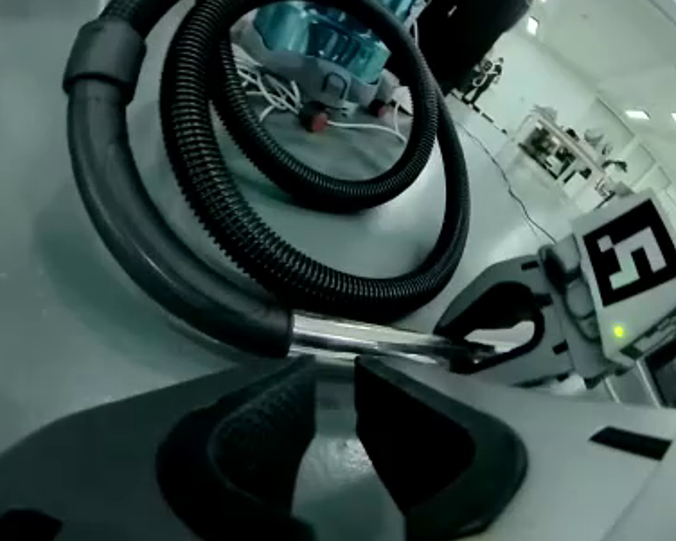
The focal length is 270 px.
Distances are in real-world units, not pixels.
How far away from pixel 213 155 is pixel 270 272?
9.6 cm

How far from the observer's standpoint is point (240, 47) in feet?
1.31

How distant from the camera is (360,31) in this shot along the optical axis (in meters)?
0.36

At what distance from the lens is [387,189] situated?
12.78 inches

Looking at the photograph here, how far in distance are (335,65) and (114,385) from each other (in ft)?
1.69

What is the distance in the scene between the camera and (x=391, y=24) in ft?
0.86

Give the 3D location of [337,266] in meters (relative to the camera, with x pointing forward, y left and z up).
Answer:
(0.285, 0.001, 0.004)

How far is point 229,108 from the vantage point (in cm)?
22.1

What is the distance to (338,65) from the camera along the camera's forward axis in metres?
0.39

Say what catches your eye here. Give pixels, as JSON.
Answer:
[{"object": "tube", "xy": [360, 342]}]

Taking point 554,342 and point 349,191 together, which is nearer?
point 554,342

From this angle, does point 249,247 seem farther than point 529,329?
No

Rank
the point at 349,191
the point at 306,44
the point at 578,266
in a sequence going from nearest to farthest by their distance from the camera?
the point at 578,266, the point at 349,191, the point at 306,44

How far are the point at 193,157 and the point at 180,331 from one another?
0.413ft

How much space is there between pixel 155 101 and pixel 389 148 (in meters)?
0.45

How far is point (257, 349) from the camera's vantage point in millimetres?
179

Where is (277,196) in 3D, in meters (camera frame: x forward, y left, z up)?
(0.303, 0.070, 0.085)

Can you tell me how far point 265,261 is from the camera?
19.3 centimetres
